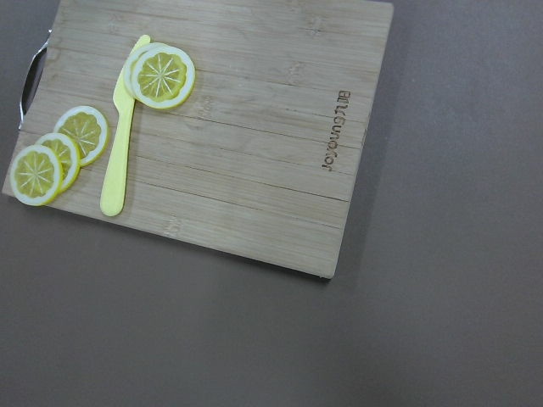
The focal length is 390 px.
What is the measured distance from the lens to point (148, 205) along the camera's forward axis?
1.150 ft

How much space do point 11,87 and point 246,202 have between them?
295mm

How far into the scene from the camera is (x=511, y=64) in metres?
0.322

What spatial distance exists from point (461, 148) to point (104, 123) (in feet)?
1.037

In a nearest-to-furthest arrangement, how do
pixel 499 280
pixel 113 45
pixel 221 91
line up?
1. pixel 499 280
2. pixel 221 91
3. pixel 113 45

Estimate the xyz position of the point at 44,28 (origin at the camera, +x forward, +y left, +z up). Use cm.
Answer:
(41.9, 24.5, 18.7)

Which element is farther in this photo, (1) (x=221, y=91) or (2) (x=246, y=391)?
(1) (x=221, y=91)

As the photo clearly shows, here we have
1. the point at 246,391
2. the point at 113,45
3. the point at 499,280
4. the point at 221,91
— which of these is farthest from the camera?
the point at 113,45

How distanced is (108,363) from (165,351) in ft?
0.184

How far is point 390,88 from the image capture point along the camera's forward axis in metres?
0.338

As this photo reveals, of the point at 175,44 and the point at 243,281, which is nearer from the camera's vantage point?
the point at 243,281

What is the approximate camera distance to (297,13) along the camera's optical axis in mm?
348

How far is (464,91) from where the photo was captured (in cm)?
32.7

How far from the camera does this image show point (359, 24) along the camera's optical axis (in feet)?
1.101

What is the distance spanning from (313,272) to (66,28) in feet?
1.128

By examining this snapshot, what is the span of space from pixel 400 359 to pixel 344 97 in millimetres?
217

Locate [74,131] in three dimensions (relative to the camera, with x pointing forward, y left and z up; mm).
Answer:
(372, 188, 67)

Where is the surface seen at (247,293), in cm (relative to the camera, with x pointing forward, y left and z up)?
(33.8, 2.2, -7.9)

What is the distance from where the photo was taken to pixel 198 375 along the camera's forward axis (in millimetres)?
336

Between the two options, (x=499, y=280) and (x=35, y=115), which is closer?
(x=499, y=280)

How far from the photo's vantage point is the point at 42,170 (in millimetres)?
366

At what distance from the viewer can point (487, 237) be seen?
0.309 meters

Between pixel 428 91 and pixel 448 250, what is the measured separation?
0.134m
